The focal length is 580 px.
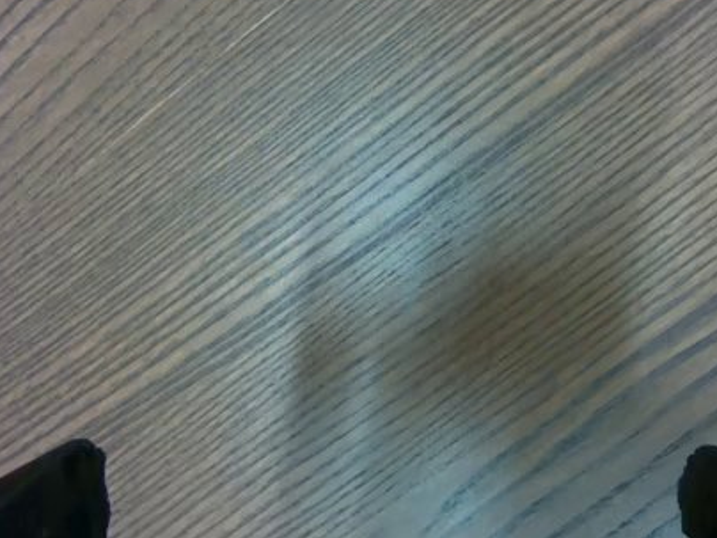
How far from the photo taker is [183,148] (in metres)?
0.213

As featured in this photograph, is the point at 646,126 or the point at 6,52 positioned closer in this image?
the point at 646,126

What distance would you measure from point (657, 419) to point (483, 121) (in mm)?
115

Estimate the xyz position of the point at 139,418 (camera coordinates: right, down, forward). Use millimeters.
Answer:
(-80, 55, 218)

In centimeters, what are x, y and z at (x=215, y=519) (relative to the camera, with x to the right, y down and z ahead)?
(-5.1, 9.0, 21.3)

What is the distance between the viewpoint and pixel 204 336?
213 millimetres

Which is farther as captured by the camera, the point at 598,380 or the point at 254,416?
the point at 254,416

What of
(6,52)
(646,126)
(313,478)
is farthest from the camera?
(6,52)

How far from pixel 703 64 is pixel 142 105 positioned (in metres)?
0.195

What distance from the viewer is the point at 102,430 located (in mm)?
221

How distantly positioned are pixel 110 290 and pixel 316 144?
0.306 feet

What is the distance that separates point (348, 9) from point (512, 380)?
0.140 metres

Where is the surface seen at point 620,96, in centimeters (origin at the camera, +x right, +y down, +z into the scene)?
(8.7, -5.7, 18.3)

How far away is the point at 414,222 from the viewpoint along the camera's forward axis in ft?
0.647

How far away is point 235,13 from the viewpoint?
0.685 ft

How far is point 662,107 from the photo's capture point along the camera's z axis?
0.181 meters

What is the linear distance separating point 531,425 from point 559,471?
0.059ft

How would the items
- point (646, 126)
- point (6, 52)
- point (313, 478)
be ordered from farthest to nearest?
1. point (6, 52)
2. point (313, 478)
3. point (646, 126)

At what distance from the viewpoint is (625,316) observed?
18.4 cm

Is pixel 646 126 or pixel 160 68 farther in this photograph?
pixel 160 68

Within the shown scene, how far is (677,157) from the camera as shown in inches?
7.08

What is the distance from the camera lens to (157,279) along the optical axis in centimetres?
21.6

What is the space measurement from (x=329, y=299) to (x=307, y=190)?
0.127 ft
